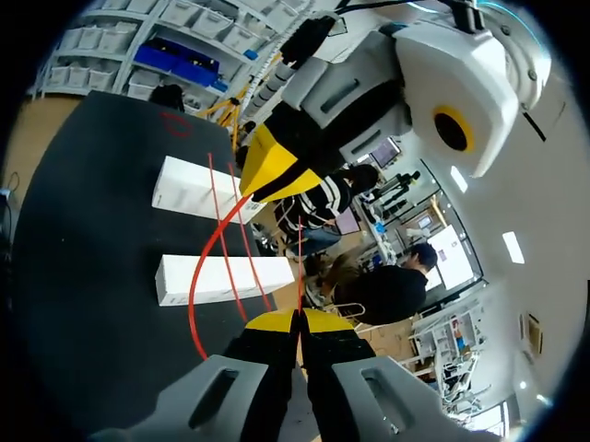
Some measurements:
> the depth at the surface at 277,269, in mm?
409mm
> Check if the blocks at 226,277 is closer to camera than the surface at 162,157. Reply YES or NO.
YES
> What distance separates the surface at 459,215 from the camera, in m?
4.221m
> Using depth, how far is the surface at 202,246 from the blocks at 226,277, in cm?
15.6cm
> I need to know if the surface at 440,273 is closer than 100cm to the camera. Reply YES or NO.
NO
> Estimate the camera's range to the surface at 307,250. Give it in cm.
173.7cm
